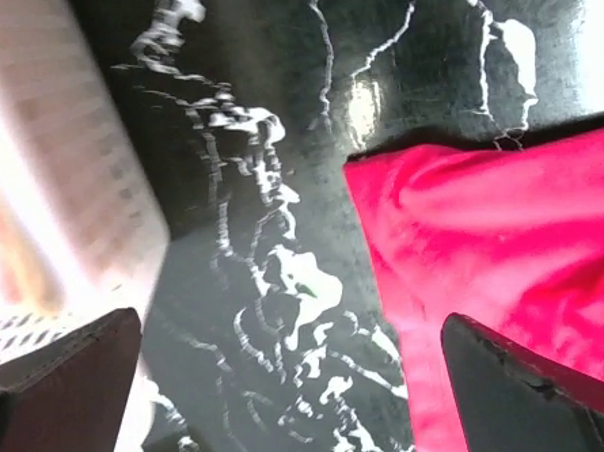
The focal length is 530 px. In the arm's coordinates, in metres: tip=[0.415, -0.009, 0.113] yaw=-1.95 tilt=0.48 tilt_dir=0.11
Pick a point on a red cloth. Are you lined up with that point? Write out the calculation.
Red cloth: at (584, 245)
Spot straight below the gripper: (345, 212)
Error right in the picture ≈ 0.092 m
Error up in the picture ≈ 0.003 m
Picture right, in the arm's axes = (cos(yaw), sin(yaw)) = (cos(-1.95), sin(-1.95)) = (-0.370, -0.929)
Picture up, in the arm's axes = (-sin(yaw), cos(yaw)) = (0.929, -0.370)
Move = error right * picture right + error up * picture up = 0.092 * (-0.370, -0.929) + 0.003 * (0.929, -0.370) = (-0.031, -0.087) m
Goal = tip + move = (0.415, -0.009) + (-0.031, -0.087) = (0.384, -0.096) m
Distance to move = sqrt((-0.031)^2 + (-0.087)^2) = 0.092 m
Lined up (within 0.02 m)? 0.092 >= 0.02, so no
